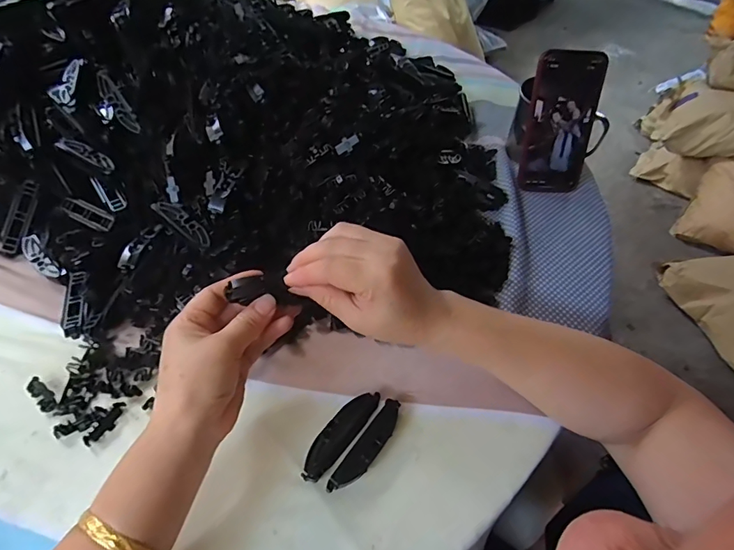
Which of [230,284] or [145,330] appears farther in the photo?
[145,330]

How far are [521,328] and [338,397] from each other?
15.8 cm

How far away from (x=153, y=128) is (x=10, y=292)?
205mm

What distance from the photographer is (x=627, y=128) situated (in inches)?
92.73

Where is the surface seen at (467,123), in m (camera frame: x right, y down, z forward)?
(0.144, -0.216, 0.633)

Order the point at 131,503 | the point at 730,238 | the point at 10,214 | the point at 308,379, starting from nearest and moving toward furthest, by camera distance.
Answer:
the point at 131,503 < the point at 308,379 < the point at 10,214 < the point at 730,238

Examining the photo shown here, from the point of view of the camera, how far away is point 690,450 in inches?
11.50

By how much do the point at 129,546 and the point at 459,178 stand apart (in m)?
0.454

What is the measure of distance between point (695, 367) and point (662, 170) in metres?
1.031

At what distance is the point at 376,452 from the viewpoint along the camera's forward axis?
336mm

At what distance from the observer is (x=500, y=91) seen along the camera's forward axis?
0.731 metres

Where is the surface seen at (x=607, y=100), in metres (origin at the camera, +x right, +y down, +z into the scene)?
(1.340, -0.971, 2.416)

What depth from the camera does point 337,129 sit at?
469 millimetres

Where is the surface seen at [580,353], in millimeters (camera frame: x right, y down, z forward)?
(167, 61, 339)

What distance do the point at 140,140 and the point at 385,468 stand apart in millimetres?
403

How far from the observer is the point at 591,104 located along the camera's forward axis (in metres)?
0.508

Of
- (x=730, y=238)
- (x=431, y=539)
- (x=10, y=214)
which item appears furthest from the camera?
(x=730, y=238)

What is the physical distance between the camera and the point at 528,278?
0.459 m

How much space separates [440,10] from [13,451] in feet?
7.741

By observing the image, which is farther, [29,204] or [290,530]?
[29,204]

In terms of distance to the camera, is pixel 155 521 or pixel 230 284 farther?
pixel 230 284

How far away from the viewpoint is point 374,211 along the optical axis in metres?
0.428

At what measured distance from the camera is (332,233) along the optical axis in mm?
330
